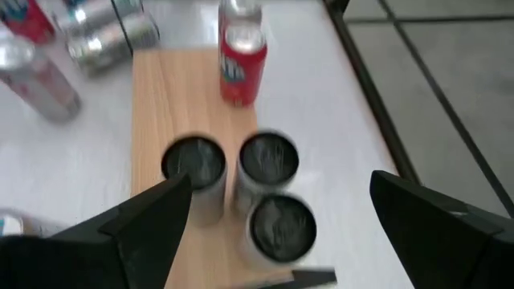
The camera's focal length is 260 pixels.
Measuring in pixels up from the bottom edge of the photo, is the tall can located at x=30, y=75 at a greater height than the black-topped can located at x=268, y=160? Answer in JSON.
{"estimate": "yes"}
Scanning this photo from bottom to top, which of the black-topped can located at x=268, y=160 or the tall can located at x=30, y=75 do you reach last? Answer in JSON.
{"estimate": "the tall can"}
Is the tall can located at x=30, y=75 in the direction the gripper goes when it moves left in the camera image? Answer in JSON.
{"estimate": "yes"}
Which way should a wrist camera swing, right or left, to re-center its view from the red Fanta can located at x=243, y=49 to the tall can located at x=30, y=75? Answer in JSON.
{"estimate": "left"}
